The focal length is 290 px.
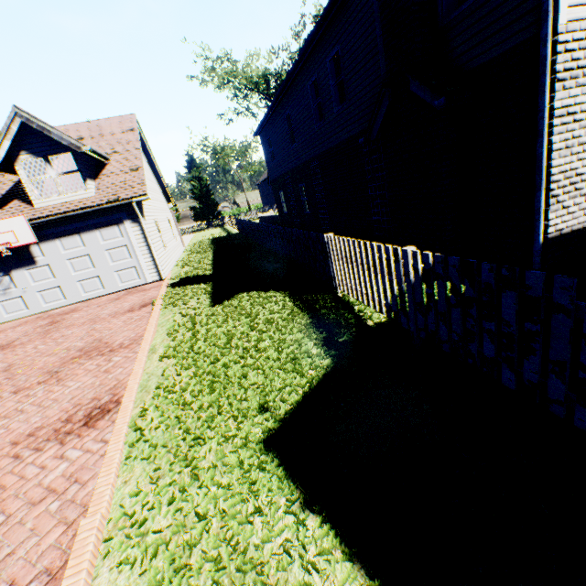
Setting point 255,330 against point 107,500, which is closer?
point 107,500

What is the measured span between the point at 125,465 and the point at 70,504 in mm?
576

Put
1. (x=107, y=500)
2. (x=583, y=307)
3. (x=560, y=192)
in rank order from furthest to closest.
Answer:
(x=560, y=192) > (x=107, y=500) > (x=583, y=307)

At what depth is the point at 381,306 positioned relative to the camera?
16.0ft

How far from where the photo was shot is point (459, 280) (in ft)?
10.1

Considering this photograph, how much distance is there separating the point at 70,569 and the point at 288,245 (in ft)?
28.0

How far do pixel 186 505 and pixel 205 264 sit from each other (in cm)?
1145

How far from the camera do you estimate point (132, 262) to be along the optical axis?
12.5 m

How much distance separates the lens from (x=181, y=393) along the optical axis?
452cm

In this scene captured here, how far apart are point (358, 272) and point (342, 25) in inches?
318

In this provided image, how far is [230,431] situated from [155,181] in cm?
1886

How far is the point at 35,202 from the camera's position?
36.7 feet

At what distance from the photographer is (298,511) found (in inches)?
105

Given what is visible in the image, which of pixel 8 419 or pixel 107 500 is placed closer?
pixel 107 500

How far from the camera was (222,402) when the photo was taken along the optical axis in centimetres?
413

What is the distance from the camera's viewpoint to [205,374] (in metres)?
4.93

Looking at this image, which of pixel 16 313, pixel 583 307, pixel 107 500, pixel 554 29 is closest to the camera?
pixel 583 307

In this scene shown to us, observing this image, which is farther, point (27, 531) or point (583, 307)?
point (27, 531)

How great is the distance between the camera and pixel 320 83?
35.3 feet

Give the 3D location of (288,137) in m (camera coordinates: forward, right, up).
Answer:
(15.80, -0.22, 8.37)

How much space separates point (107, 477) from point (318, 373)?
111 inches

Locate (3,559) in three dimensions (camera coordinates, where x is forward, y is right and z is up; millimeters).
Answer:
(2803, -2772, -2553)

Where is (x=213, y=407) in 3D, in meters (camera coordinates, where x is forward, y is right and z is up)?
(4.16, -1.12, -1.63)
